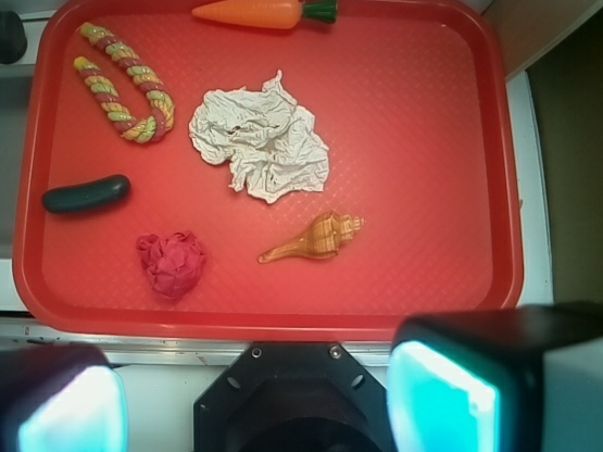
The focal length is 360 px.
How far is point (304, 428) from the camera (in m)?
0.177
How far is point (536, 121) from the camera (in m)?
0.286
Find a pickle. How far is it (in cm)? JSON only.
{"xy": [86, 193], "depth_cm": 25.7}
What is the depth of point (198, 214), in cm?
27.2
